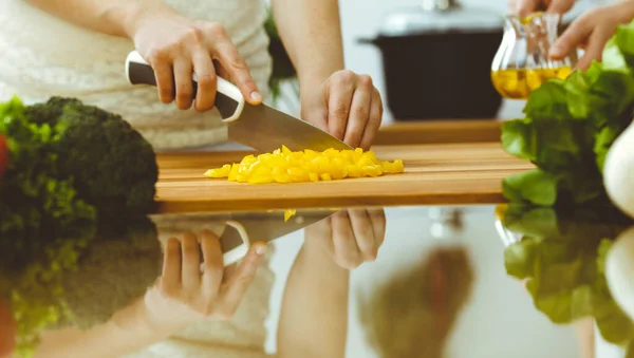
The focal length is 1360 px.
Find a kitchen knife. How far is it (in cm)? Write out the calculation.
Location: (248, 116)
Edges: (126, 66), (350, 148)
Span in pixels = √((350 - 126)² + (148 - 66)²) = 239 px
True span ≈ 26.7 cm
Depth = focal length × true span / span in pixels = 1360 × 26.7 / 239 = 151.9 cm
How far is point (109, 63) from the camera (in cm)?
167.9
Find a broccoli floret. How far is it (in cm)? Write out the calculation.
Location: (101, 155)
Edges: (48, 101), (152, 208)
Span in pixels = √((152 - 48)² + (208 - 101)²) = 149 px
True span ≈ 13.7 cm
Depth = focal length × true span / span in pixels = 1360 × 13.7 / 149 = 125.0 cm
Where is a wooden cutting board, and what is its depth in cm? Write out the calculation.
Location: (388, 190)
Edges: (160, 190), (530, 168)
Span in pixels = √((530 - 160)² + (190 - 168)²) = 371 px
True span ≈ 37.0 cm
Depth = focal length × true span / span in pixels = 1360 × 37.0 / 371 = 135.6 cm
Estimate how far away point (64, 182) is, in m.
1.20
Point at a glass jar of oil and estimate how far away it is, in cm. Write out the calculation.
Location: (528, 55)
Edges: (506, 97), (551, 14)
Span in pixels = √((551 - 506)² + (97 - 14)²) = 94 px
True span ≈ 11.4 cm
Depth = focal length × true span / span in pixels = 1360 × 11.4 / 94 = 164.9 cm
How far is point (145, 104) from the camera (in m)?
1.70
